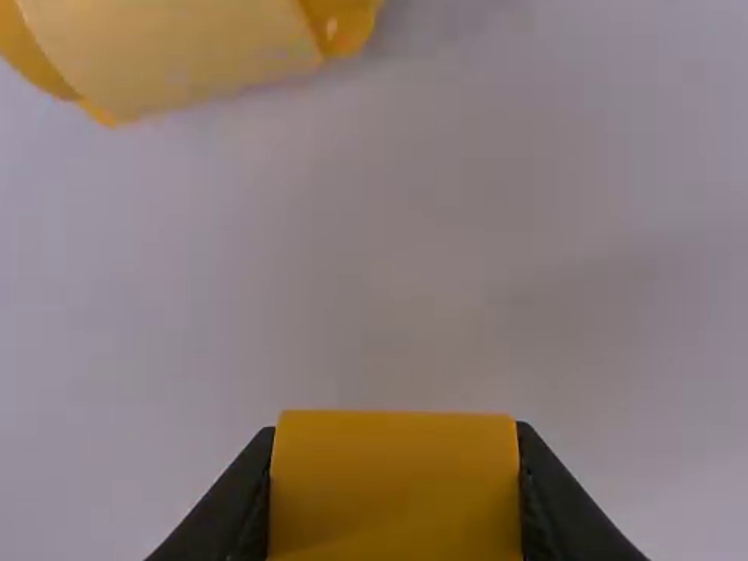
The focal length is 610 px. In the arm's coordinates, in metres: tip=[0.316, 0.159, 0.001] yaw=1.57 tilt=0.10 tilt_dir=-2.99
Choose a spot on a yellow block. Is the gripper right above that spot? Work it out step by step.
Yellow block: at (393, 507)
Spot straight below the gripper: (392, 459)
Offset right in the picture ≈ 0.001 m
Offset up in the picture ≈ 0.006 m (measured in the arm's xy plane; from this camera angle, the point appears below the landing spot)
Picture right, in the arm's axes = (cos(yaw), sin(yaw)) = (cos(1.57), sin(1.57)) = (0.001, 1.000)
Picture up, in the arm's axes = (-sin(yaw), cos(yaw)) = (-1.000, 0.001)
Move = offset right · picture right + offset up · picture up = 0.001 · (0.001, 1.000) + 0.006 · (-1.000, 0.001) = (-0.006, 0.001) m
New position = tip + move = (0.316, 0.159) + (-0.006, 0.001) = (0.310, 0.160) m
Distance to move = √((-0.006)² + 0.001²) = 0.006 m
Lined up (within 0.02 m)? 0.006 < 0.02, so yes
